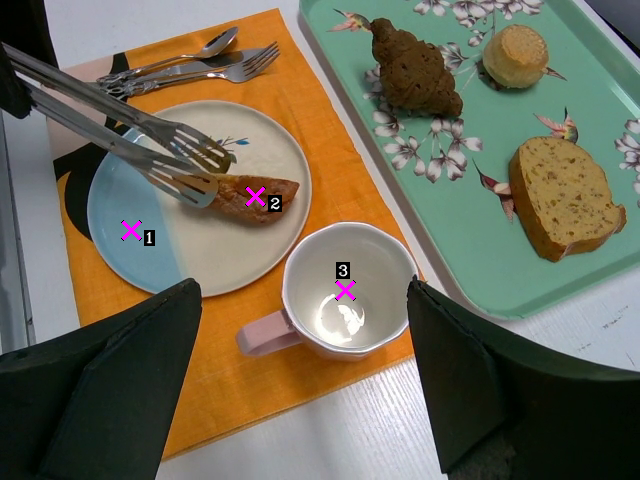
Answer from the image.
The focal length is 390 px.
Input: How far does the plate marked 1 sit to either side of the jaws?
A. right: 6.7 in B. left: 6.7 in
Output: B.
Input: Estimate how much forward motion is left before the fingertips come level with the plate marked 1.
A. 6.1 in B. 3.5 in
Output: A.
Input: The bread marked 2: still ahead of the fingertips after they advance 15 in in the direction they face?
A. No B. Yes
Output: A.
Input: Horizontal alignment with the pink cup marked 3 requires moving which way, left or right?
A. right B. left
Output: A.
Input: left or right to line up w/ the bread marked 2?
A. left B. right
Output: A.
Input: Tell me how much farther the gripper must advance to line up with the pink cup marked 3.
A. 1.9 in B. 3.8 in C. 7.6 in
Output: B.
